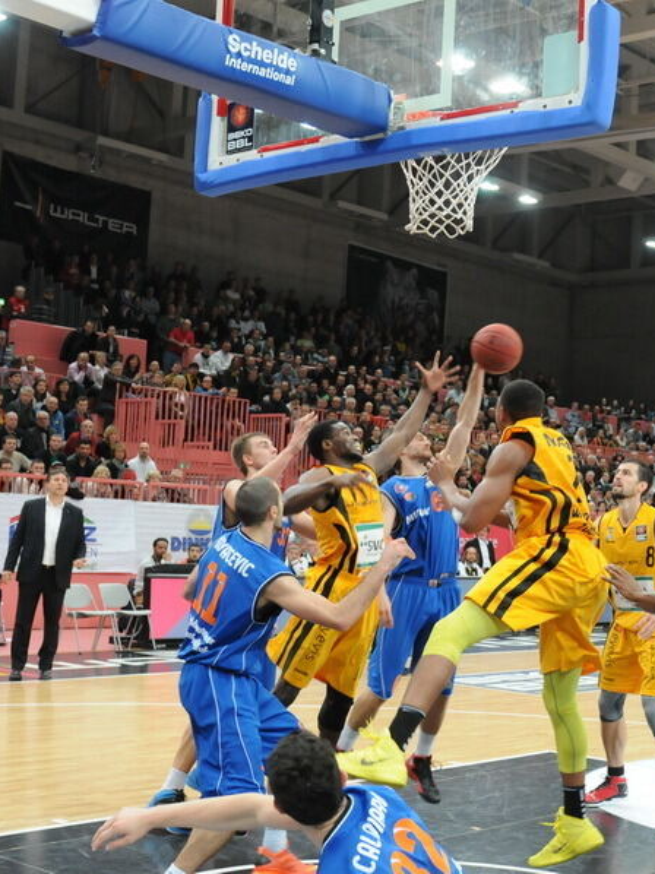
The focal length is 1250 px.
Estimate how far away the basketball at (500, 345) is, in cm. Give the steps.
Opposite edges: (469, 348), (523, 348)
True span ≈ 27.6 cm
Span in pixels = 523 − 469 = 54 px
Depth = focal length × true span / span in pixels = 1250 × 27.6 / 54 = 638.9 cm
